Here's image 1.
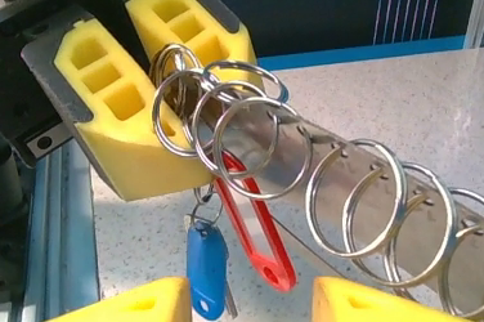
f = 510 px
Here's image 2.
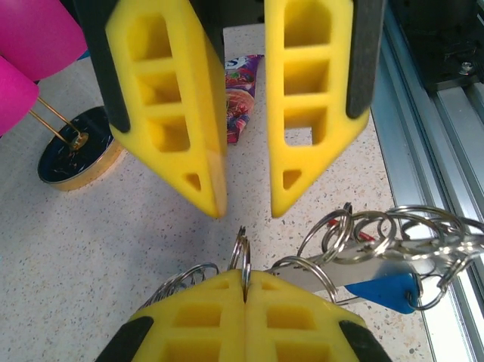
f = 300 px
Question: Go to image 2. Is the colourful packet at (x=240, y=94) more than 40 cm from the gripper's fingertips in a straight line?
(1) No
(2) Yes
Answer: (1) No

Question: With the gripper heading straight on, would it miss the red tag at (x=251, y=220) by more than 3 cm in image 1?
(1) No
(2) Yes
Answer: (1) No

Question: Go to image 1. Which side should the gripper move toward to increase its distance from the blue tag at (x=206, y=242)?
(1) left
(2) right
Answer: (2) right

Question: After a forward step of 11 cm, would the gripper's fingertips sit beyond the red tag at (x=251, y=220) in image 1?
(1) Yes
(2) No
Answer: (1) Yes

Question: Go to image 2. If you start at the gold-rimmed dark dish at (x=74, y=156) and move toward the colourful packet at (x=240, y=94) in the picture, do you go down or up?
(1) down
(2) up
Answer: (2) up

